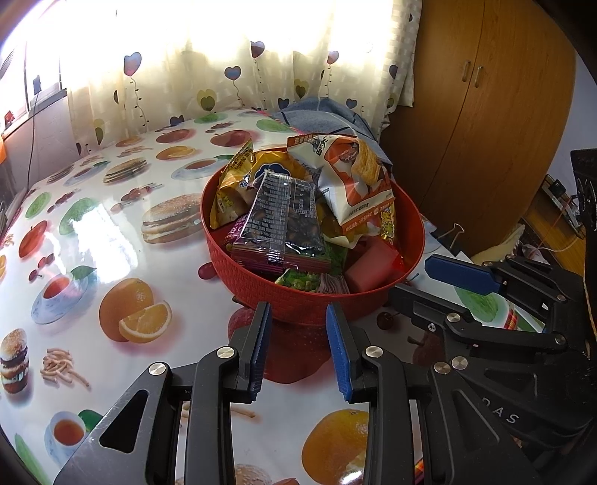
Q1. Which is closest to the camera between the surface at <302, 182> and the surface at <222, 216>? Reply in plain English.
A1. Looking at the surface at <302, 182> and the surface at <222, 216>, the camera sits closer to the surface at <302, 182>.

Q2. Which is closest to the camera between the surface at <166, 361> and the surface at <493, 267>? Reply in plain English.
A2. Looking at the surface at <166, 361> and the surface at <493, 267>, the camera sits closer to the surface at <493, 267>.

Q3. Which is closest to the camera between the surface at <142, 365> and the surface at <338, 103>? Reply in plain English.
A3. Looking at the surface at <142, 365> and the surface at <338, 103>, the camera sits closer to the surface at <142, 365>.

